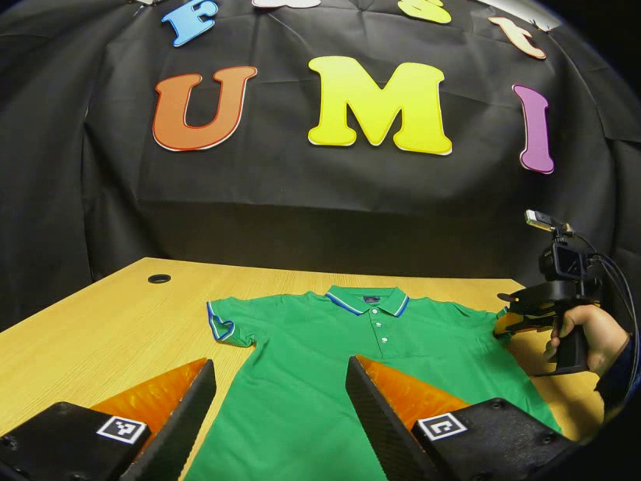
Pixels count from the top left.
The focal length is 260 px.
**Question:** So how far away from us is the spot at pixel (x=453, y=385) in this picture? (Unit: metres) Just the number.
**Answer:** 0.228

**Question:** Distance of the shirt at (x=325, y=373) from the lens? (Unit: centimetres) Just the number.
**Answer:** 25.7

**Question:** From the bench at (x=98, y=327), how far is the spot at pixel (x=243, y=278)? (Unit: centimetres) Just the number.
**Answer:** 32.6

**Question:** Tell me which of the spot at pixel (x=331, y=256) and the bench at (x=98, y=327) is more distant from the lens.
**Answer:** spot at pixel (x=331, y=256)

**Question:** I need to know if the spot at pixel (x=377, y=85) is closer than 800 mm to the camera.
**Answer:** Yes.

